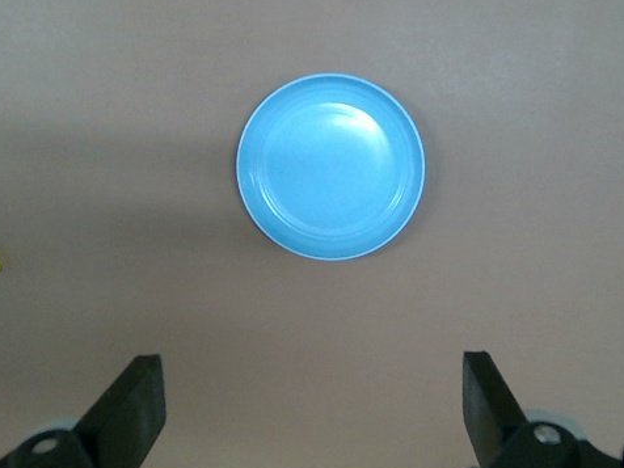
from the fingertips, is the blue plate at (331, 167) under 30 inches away Yes.
